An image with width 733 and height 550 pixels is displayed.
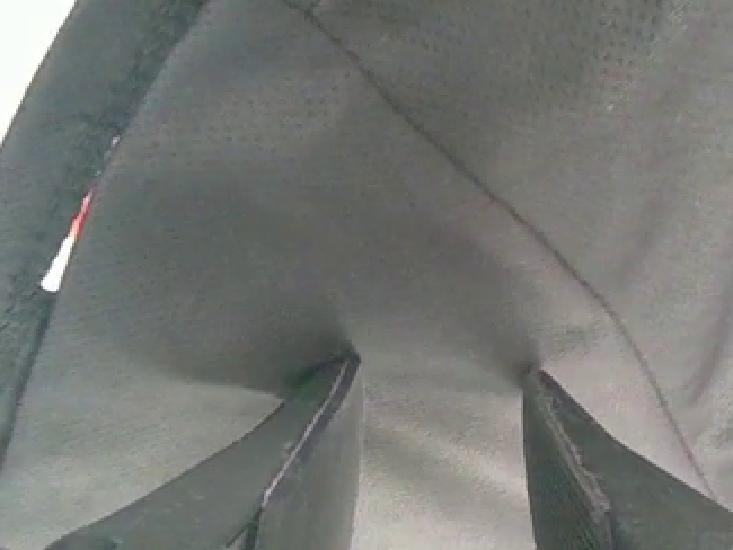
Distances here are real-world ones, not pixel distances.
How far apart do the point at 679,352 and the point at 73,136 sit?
101 mm

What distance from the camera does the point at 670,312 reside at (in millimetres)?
142

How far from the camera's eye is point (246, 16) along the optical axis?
10.8cm

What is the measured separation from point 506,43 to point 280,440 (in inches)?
2.18

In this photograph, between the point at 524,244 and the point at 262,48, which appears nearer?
the point at 262,48

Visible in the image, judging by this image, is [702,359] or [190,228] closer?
[190,228]

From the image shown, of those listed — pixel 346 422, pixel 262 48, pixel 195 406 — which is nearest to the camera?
pixel 262 48

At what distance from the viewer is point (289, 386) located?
0.496 feet

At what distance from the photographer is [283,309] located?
140mm

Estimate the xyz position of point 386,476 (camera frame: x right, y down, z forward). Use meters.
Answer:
(0.004, 0.038, 0.168)

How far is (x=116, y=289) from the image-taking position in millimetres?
134

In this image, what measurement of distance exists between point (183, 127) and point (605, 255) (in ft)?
0.21

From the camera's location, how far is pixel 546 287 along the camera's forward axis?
137mm

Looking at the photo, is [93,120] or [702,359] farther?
[702,359]

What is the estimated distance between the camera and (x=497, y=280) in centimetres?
13.6

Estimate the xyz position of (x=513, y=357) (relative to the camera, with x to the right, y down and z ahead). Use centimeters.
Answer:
(2.5, 1.4, 14.7)

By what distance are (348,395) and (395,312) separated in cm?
1.6

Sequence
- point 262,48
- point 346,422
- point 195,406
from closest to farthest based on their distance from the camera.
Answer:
point 262,48 < point 346,422 < point 195,406

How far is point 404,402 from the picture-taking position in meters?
0.15

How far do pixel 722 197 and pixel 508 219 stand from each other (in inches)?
1.25

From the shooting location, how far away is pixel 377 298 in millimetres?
139

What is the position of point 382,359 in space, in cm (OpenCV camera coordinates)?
(0.3, 1.4, 14.8)

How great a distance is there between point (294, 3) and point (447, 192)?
0.03 metres
